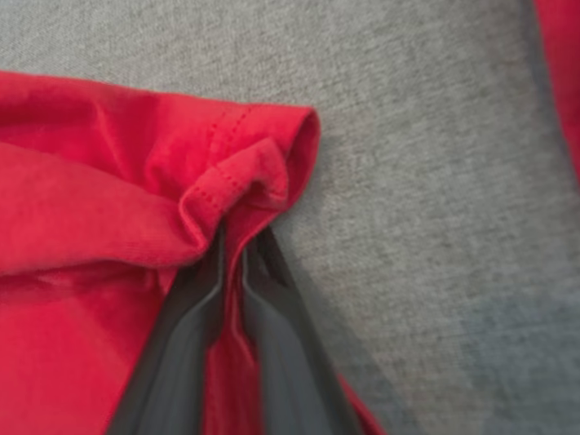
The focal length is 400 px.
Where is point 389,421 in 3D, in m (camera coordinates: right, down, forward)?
(0.019, 0.038, 0.082)

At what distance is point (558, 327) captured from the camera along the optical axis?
0.252 ft

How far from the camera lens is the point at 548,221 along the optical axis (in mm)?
79

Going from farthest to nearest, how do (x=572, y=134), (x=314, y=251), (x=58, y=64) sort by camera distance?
(x=58, y=64) > (x=314, y=251) > (x=572, y=134)

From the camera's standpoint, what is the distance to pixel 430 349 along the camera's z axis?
8.2 cm

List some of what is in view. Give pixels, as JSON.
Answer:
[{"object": "red garment", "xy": [22, 228]}]

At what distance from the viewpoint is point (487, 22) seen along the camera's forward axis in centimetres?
8.8

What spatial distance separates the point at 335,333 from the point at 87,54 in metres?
0.119

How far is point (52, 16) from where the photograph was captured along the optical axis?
0.139 meters

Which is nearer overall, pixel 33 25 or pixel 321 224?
pixel 321 224

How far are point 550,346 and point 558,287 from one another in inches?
0.40

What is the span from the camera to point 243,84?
4.07 inches

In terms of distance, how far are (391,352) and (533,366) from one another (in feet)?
0.076

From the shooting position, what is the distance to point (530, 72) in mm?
84

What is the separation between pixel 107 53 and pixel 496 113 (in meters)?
0.112

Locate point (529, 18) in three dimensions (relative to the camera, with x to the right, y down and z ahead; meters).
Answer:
(0.048, -0.040, 0.086)

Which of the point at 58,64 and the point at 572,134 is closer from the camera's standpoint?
the point at 572,134

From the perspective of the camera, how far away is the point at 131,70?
0.118 m
